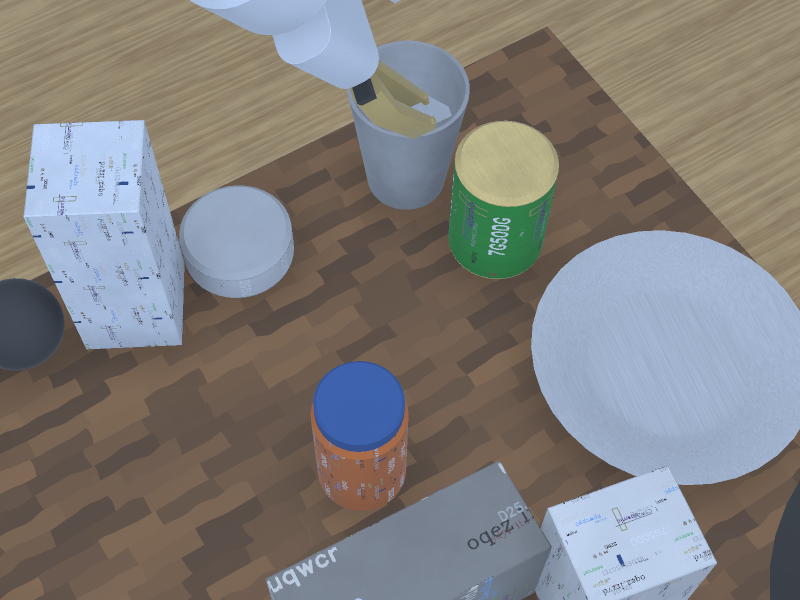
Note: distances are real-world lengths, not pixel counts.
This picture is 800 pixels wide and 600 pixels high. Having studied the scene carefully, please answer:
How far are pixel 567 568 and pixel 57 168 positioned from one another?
1.308 feet

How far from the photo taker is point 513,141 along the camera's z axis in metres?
0.870

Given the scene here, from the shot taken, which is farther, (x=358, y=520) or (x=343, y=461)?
(x=358, y=520)

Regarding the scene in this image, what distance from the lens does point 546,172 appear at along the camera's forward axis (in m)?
0.857

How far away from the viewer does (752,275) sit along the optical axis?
92.3cm

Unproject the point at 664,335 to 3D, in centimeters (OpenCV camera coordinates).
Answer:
(19.9, 2.7, 91.5)

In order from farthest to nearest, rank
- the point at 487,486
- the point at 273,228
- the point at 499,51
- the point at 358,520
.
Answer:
the point at 499,51, the point at 273,228, the point at 358,520, the point at 487,486

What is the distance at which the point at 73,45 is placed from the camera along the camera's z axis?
186.8 centimetres

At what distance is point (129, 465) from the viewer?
0.865 meters

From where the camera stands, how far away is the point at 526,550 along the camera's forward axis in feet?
2.403

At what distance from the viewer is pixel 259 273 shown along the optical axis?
0.906 m

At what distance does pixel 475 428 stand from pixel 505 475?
12.7 cm

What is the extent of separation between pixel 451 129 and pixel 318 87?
98.6 cm

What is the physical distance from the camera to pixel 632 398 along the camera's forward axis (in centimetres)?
89.0

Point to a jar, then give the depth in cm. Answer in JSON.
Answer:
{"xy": [360, 435], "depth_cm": 74.7}

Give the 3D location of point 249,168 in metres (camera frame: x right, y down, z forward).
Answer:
(-0.218, -0.190, 1.761)

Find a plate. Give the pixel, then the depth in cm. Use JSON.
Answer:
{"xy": [670, 356], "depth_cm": 90.7}

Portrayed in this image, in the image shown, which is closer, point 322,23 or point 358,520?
point 322,23

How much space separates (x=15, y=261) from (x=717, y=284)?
3.540 ft
